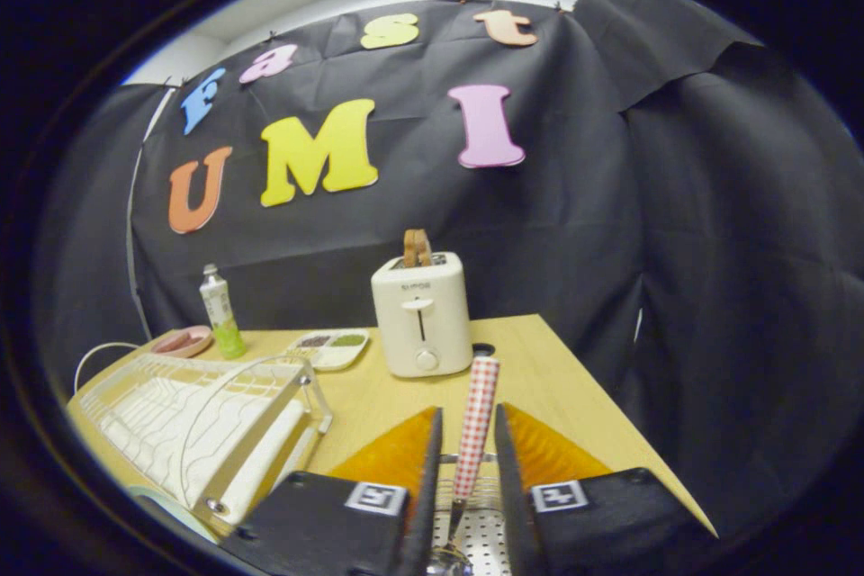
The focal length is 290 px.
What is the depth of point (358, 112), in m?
0.59
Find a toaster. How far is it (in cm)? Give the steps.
Location: (419, 293)
Edges: (377, 321), (467, 309)
Apparent size = √((467 − 377)² + (321 − 309)²) = 91 px
Actual size ≈ 12.1 cm
Distance from the camera = focal length × actual size ÷ apparent size = 290 × 12.1 ÷ 91 = 38.6 cm
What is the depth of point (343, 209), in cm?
65.3
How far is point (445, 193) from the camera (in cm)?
66.5
